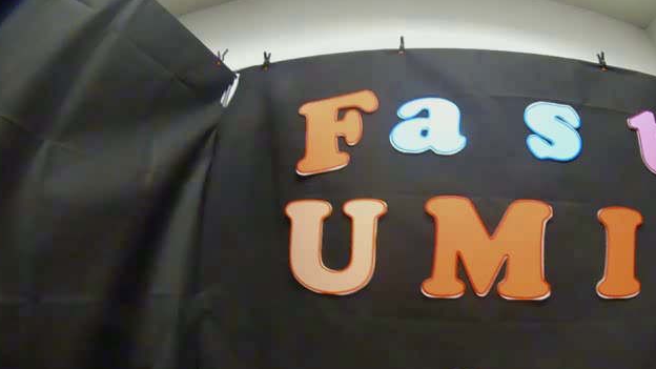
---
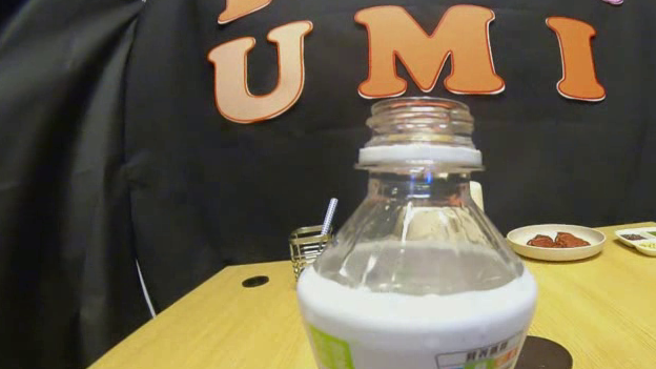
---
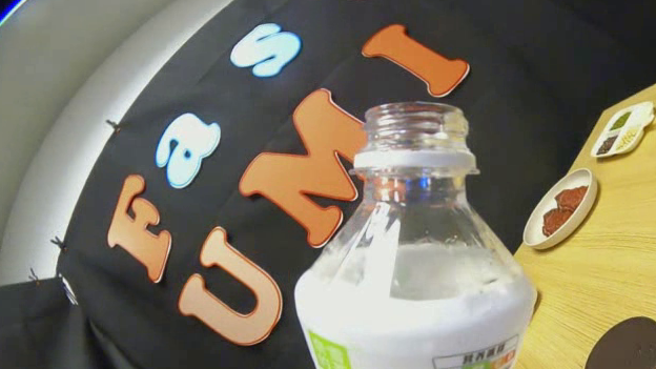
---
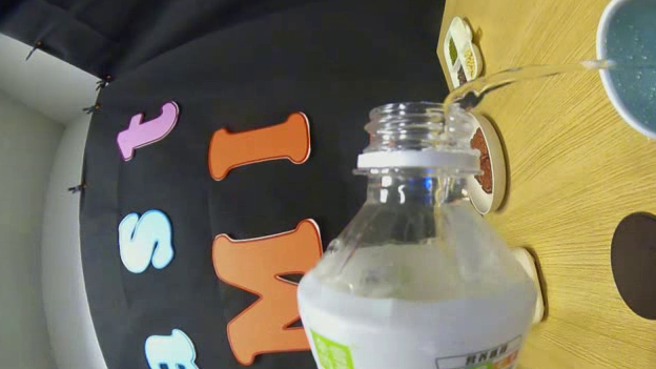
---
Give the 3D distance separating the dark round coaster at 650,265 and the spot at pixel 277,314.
79.2 cm
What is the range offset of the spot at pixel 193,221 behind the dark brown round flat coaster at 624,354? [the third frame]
75.3 cm
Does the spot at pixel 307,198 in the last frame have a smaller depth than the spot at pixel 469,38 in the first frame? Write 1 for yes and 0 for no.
1
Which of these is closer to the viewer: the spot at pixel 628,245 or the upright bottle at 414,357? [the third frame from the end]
The upright bottle at 414,357
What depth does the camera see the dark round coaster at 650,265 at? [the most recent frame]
18.4 cm
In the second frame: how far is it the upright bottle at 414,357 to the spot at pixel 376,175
5.1 cm
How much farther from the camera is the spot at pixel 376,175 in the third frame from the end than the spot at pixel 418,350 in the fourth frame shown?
2.8 cm
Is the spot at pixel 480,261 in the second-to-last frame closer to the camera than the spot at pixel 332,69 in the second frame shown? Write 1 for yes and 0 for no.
1
